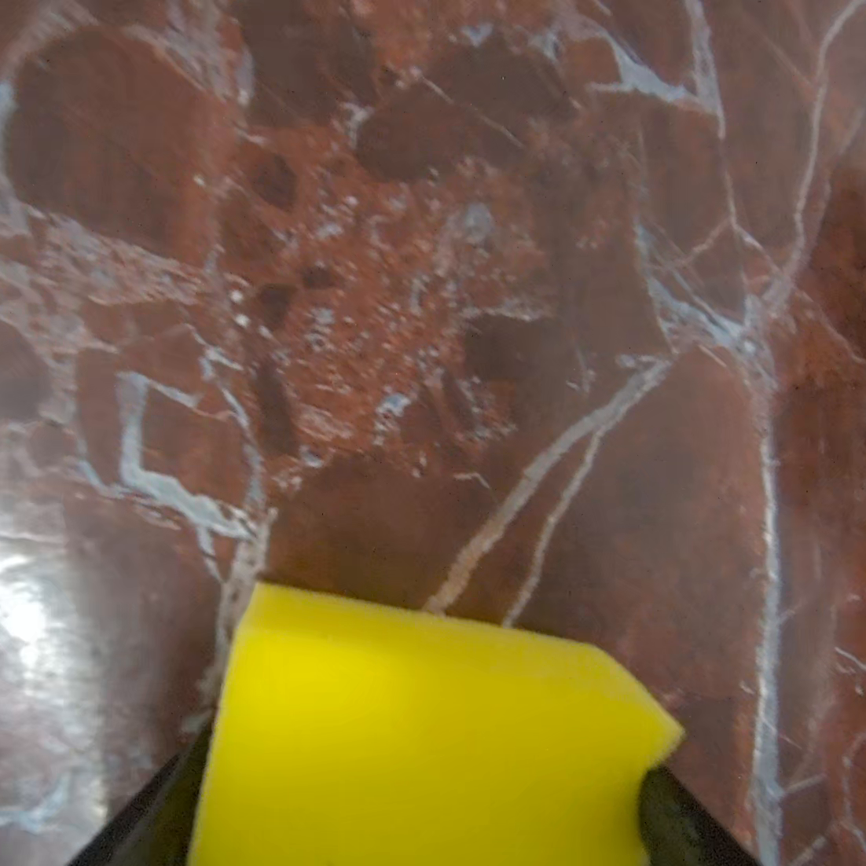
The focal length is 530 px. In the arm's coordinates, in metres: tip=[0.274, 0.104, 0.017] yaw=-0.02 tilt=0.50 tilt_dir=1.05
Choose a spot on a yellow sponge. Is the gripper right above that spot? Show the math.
Yellow sponge: pixel (433, 754)
Spot straight below the gripper: (407, 775)
Offset right in the image ≈ 0.000 m
Offset up in the image ≈ 0.013 m
Image right, in the arm's axes = (cos(yaw), sin(yaw)) = (cos(-0.02), sin(-0.02)) = (1.000, -0.020)
Image up, in the arm's axes = (-sin(yaw), cos(yaw)) = (0.020, 1.000)
Move = offset right * image right + offset up * image up = 0.000 * (1.000, -0.020) + 0.013 * (0.020, 1.000) = (0.000, 0.013) m
New position = tip + move = (0.274, 0.104) + (0.000, 0.013) = (0.274, 0.117) m
Length of the move = sqrt(0.000^2 + 0.013^2) = 0.013 m
Lined up (within 0.02 m)? 0.013 < 0.02, so yes
